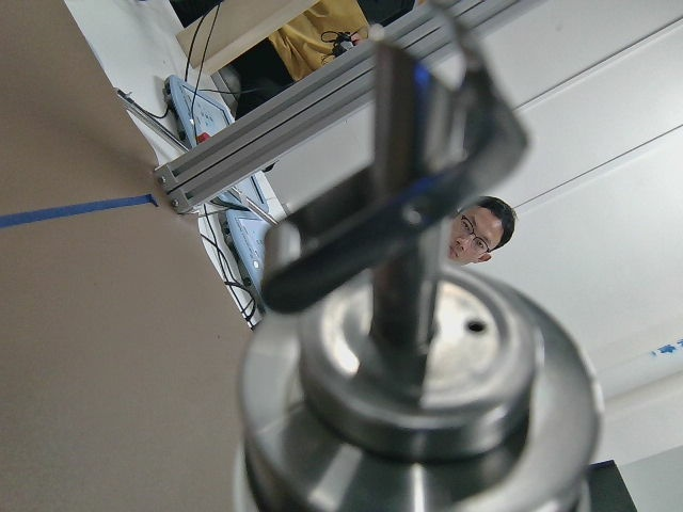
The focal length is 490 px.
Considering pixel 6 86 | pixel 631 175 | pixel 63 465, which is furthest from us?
pixel 631 175

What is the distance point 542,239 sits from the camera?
7.916 feet

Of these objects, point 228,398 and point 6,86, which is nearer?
point 6,86

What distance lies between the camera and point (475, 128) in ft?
0.368

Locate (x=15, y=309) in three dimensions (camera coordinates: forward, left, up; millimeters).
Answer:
(368, 245, -42)

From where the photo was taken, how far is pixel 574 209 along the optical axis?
236.1 cm

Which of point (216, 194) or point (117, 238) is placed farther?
point (216, 194)

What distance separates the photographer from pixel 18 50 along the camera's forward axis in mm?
510

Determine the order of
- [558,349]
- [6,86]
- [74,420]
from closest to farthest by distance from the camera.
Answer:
[558,349] → [74,420] → [6,86]

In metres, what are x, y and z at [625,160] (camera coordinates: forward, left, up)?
(2.281, -1.310, 0.435)

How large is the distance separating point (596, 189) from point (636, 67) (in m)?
0.557

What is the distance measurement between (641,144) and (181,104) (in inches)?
83.65

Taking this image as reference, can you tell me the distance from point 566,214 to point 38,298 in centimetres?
238.8

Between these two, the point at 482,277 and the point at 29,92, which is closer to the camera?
the point at 482,277

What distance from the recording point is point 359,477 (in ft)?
0.377

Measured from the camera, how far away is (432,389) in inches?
4.72

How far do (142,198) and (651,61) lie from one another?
240.7 centimetres

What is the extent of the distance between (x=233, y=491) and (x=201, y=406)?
0.088m

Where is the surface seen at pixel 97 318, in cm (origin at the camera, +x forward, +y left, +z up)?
(43.7, 21.7, -5.7)

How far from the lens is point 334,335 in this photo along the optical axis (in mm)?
134

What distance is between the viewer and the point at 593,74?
7.315 ft

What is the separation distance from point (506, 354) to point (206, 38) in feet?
4.191

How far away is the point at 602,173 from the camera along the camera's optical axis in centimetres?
230.9
